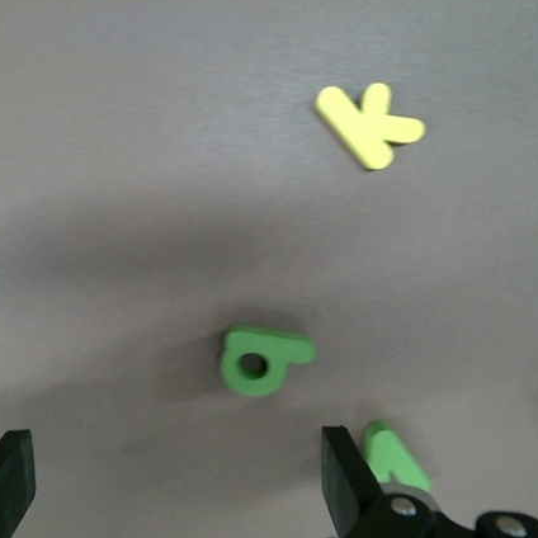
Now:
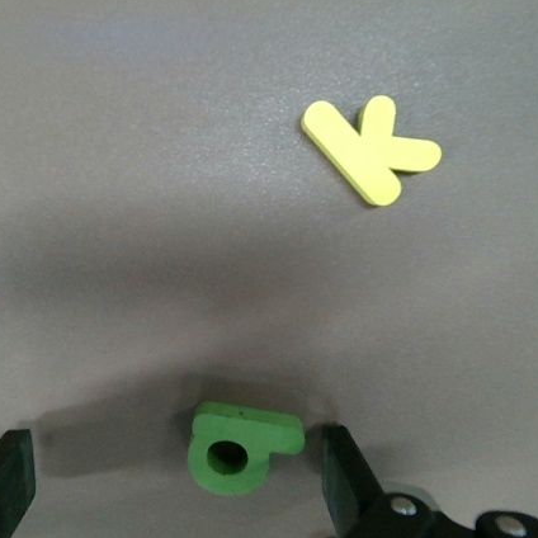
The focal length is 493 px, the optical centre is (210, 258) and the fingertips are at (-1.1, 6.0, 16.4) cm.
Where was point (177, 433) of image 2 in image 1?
[212, 348]
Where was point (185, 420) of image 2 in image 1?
[218, 337]
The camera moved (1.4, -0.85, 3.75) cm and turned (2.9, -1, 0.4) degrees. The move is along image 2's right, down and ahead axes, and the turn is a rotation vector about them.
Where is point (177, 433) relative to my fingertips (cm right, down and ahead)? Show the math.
Same point in image 1: (212, 348)
Lens distortion: small
With the camera's turn undone = (212, 348) rotated by (-2.9, 1, -0.4) degrees = (221, 374)
Shift in y = 374 - 433 = -59 px
Pixels from centre = 374 - 258 = 116 px
Depth = (focal length × move down - pixels from centre × move ahead) / shift = (493 × (-0.85) - 116 × 3.75) / (-59) = (-419.05 - 435) / (-59) = -854.05 / (-59) = 14.5 cm
Right of the camera = (x - centre x) × depth / focal length = (177 - 210) × 14.5 / 493 = -1.0 cm
Down from the camera = (y - centre y) × depth / focal length = (433 - 258) × 14.5 / 493 = 5.1 cm
Offset = (right, down, depth) - fingertips = (-1.0, 5.1, 14.5) - (-1.1, 6.0, 16.4) = (0.1, -0.9, -1.9) cm
Between the fingers? maybe
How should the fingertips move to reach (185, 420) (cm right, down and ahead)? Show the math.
Same point in image 1: (218, 337)
Lens distortion: small
With the camera's turn undone = (218, 337) rotated by (-2.9, 1, -0.4) degrees = (227, 363)
Shift in y = 363 - 420 = -57 px
Pixels from centre = 363 - 258 = 105 px
Depth = (focal length × move down - pixels from centre × move ahead) / shift = (493 × (-0.85) - 105 × 3.75) / (-57) = (-419.05 - 393.75) / (-57) = -812.8 / (-57) = 14.3 cm
Right of the camera = (x - centre x) × depth / focal length = (185 - 210) × 14.3 / 493 = -0.7 cm
Down from the camera = (y - centre y) × depth / focal length = (420 - 258) × 14.3 / 493 = 4.7 cm
Offset = (right, down, depth) - fingertips = (-0.7, 4.7, 14.3) - (-1.1, 6.0, 16.4) = (0.4, -1.3, -2.1) cm
Between the fingers? maybe
